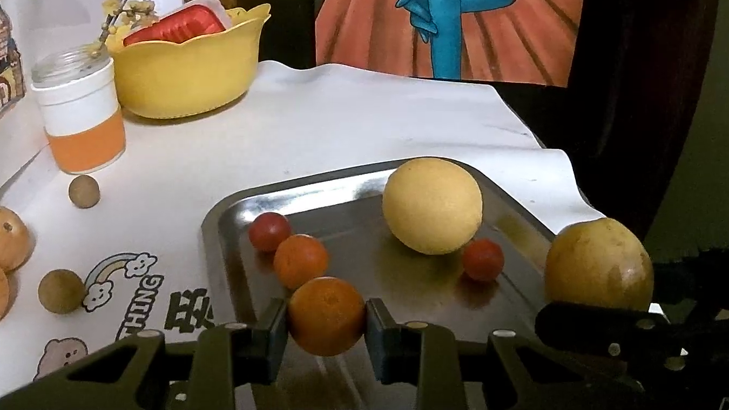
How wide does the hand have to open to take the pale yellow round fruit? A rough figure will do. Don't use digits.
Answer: Two inches.
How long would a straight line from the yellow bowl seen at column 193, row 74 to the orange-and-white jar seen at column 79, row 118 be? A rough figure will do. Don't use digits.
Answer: Five inches.
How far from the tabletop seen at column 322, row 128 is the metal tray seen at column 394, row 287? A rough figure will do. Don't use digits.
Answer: Nine inches.
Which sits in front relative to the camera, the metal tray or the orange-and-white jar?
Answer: The metal tray.
